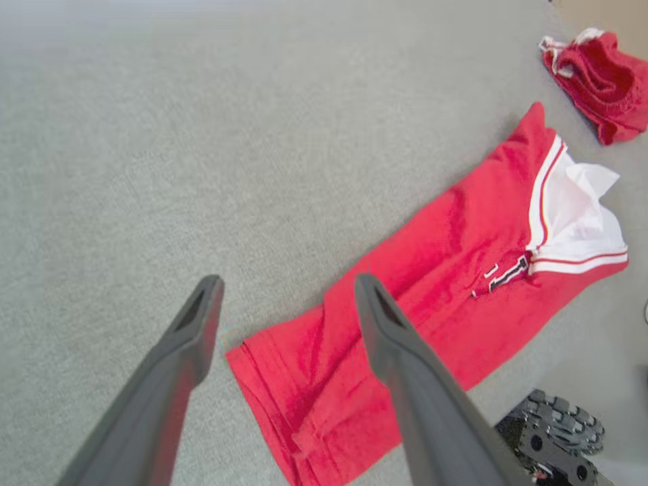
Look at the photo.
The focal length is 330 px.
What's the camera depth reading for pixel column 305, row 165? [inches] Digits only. 10.5
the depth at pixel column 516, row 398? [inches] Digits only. 11.6
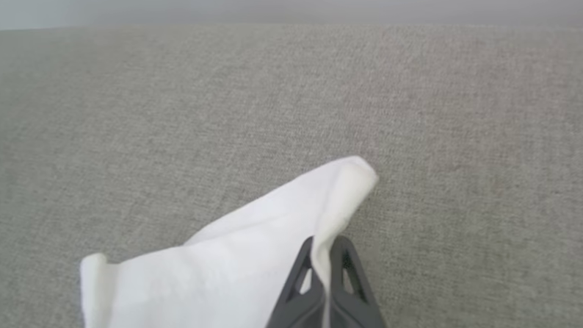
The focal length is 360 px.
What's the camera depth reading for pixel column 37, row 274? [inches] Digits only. 7.3
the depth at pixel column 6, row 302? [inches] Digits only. 7.2
